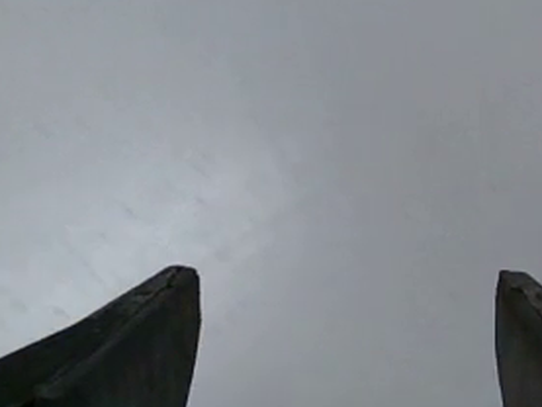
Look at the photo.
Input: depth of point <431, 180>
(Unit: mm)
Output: Its depth is about 435 mm.
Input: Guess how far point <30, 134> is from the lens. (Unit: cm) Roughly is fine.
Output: Somewhere near 40 cm.
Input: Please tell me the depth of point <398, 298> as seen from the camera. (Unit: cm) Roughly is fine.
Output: Point <398, 298> sits about 41 cm away.
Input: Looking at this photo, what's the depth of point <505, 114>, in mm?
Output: About 455 mm from the camera.
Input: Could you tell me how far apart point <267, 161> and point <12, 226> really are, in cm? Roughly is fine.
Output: Just about 13 cm.
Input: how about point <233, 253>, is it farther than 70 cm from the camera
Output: no
